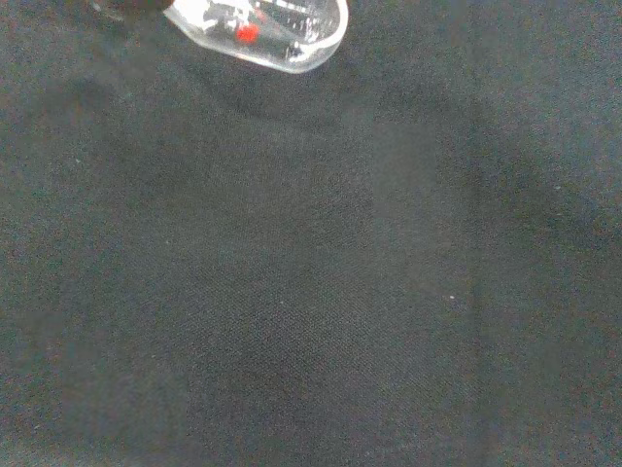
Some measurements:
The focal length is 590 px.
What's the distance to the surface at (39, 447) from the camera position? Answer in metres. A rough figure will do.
0.16 m
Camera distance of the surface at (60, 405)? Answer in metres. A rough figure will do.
0.16 m
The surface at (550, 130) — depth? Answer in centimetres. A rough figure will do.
22 cm
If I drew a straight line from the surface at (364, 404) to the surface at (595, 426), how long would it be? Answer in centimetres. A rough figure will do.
7 cm
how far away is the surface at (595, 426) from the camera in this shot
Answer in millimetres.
178 mm
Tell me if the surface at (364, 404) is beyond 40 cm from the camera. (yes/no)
No
